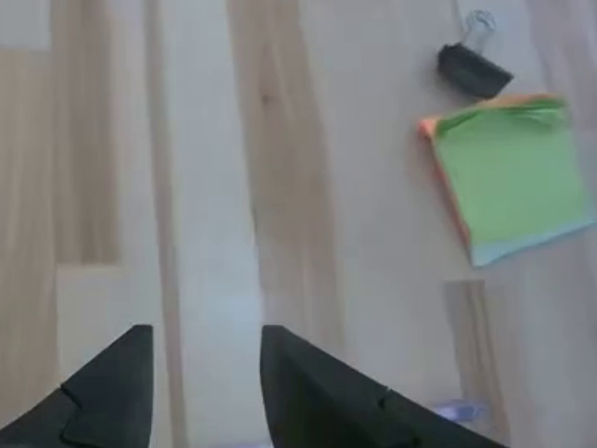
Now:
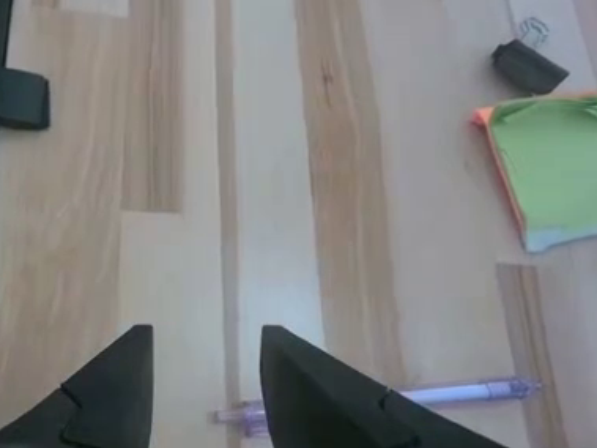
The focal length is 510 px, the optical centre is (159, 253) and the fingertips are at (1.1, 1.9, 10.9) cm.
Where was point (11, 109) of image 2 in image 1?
out of view
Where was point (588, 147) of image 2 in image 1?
[533, 153]
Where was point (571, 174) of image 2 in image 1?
[516, 183]
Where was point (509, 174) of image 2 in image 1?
[454, 188]
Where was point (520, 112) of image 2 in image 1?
[463, 124]
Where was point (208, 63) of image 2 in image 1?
[139, 96]
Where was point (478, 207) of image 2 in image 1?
[424, 224]
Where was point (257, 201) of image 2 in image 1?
[197, 242]
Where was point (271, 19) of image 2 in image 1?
[204, 39]
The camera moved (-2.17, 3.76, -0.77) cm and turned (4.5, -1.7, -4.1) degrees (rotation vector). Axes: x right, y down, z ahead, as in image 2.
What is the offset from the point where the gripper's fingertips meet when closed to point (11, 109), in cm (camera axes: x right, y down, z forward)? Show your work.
Match in image 1: out of view, so can't triangulate
Depth ≈ 21.9 cm
Right of the camera = (x - centre x) × depth / focal length = (11 - 159) × 21.9 / 510 = -6.4 cm
Down from the camera = (y - centre y) × depth / focal length = (109 - 253) × 21.9 / 510 = -6.2 cm
Offset = (right, down, depth) - fingertips = (-6.4, -6.2, 21.9) - (1.1, 1.9, 10.9) = (-7.5, -8.1, 11.0) cm
Between the fingers? no
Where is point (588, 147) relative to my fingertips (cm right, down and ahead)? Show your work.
Match in image 1: (533, 153)
Lens distortion: small
Without the rotation = (533, 153) rotated by (-4.5, 1.7, 4.1) degrees = (558, 220)
Shift in y = 220 - 147 = 73 px
Pixels from centre = 220 - 253 = -33 px
Depth = (focal length × move down - pixels from centre × move ahead) / shift = (510 × 3.76 - (-33) × (-0.77)) / 73 = (1917.6 - 25.41) / 73 = 1892.19 / 73 = 25.9 cm
Right of the camera ≈ 22.1 cm
Down from the camera ≈ -5.4 cm
Offset = (right, down, depth) - fingertips = (22.1, -5.4, 25.9) - (1.1, 1.9, 10.9) = (21.0, -7.3, 15.0) cm
Between the fingers? no
